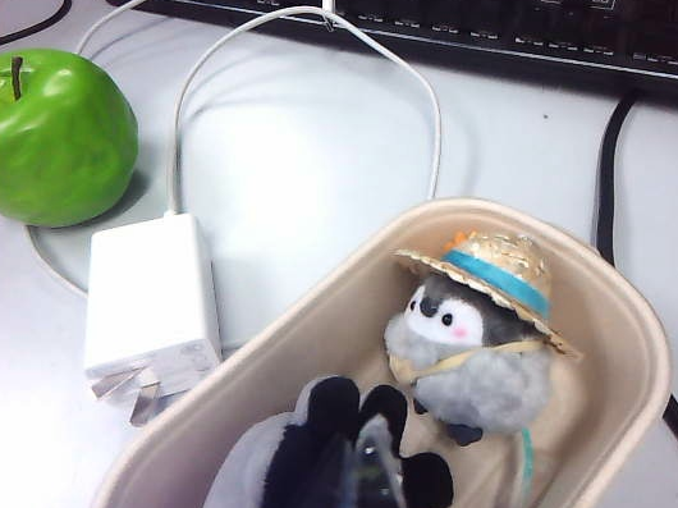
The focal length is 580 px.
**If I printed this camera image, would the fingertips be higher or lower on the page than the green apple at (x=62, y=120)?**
lower

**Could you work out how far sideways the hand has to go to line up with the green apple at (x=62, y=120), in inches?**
6 in left

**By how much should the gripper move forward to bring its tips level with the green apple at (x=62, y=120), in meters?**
0.17 m

